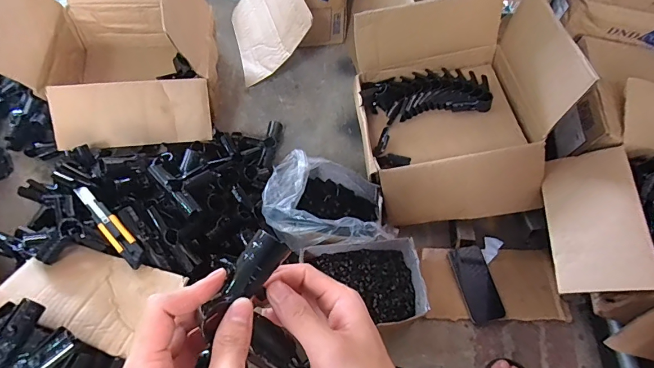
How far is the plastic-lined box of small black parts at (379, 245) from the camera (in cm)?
69.9
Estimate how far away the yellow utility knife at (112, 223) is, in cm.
65.7
